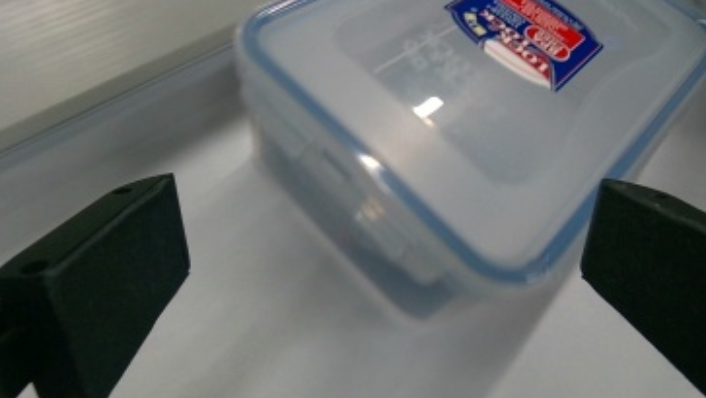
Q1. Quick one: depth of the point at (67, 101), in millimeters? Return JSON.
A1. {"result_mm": 172}

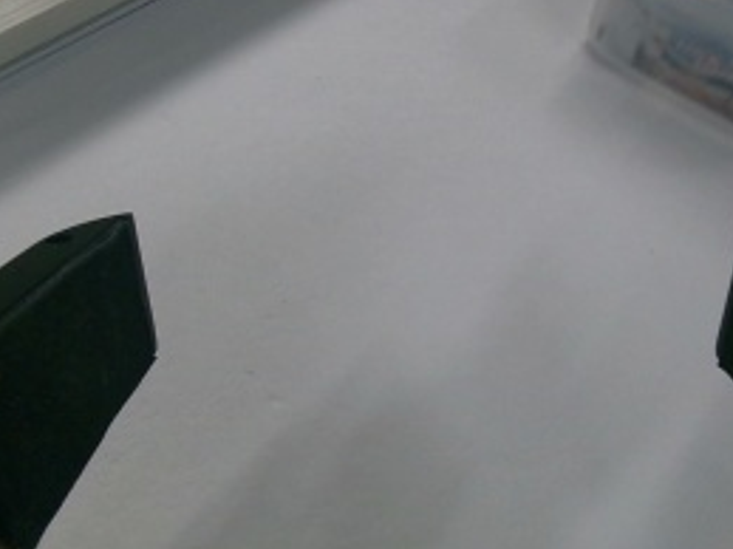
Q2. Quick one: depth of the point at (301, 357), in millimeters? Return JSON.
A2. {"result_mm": 150}

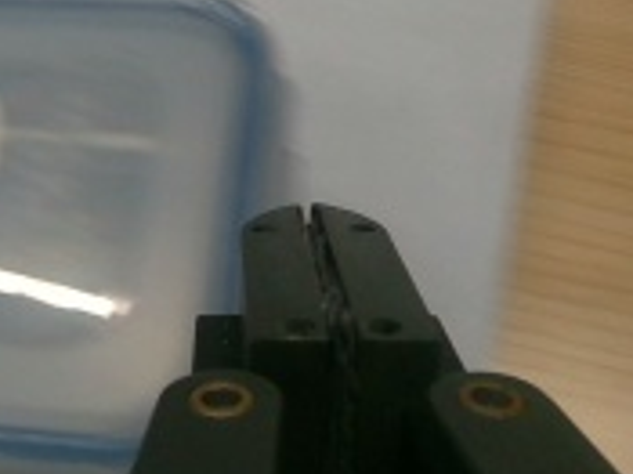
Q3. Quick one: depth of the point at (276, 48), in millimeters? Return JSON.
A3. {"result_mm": 206}

